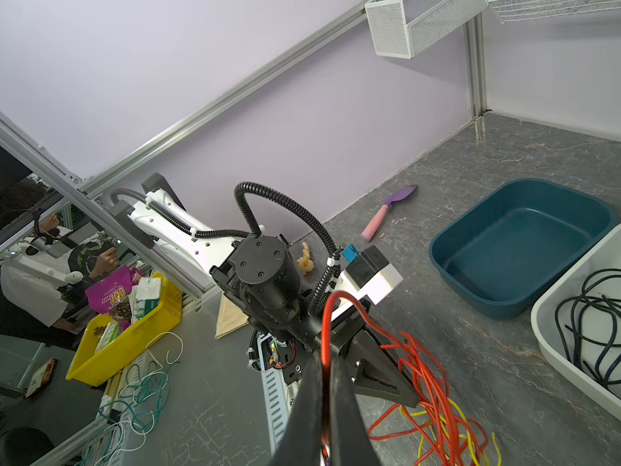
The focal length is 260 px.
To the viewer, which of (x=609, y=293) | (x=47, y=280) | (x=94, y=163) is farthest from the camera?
(x=47, y=280)

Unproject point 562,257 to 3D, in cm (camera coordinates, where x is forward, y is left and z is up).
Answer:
(40.1, -40.8, -3.7)

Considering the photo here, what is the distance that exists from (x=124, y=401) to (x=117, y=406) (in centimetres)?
1.7

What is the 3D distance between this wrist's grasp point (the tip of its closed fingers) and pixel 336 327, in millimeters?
191

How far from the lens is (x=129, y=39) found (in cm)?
50.6

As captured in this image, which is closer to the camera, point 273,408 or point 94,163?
point 273,408

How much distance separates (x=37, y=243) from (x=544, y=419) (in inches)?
42.71

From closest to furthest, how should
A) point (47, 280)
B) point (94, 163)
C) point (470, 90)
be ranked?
point (94, 163) → point (470, 90) → point (47, 280)

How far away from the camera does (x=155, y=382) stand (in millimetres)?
662

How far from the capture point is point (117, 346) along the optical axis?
721mm

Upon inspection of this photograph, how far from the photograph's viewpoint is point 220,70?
0.568 meters

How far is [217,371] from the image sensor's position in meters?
0.599

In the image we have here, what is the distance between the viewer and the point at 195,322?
0.742 metres

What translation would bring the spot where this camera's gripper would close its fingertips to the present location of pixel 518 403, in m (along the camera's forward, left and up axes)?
(0.233, -0.264, -0.158)

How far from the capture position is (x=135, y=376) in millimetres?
710

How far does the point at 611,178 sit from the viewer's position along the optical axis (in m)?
0.447

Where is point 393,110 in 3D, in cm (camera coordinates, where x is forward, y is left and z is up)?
(71.6, -23.7, 32.6)

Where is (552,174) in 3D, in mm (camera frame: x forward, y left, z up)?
(509, -500, 114)

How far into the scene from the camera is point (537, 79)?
0.594 meters

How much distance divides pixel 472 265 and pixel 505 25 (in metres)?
0.574

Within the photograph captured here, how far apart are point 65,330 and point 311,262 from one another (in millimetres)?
1348

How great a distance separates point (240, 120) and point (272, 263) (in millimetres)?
463

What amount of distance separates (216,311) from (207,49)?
591mm

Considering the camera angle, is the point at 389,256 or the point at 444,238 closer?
the point at 444,238

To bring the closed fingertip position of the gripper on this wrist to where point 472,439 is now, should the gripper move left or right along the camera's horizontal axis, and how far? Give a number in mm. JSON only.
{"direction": "right", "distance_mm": 192}

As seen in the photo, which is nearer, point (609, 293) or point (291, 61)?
point (609, 293)

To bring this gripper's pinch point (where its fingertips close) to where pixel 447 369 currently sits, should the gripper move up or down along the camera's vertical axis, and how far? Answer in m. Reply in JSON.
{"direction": "down", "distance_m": 0.145}
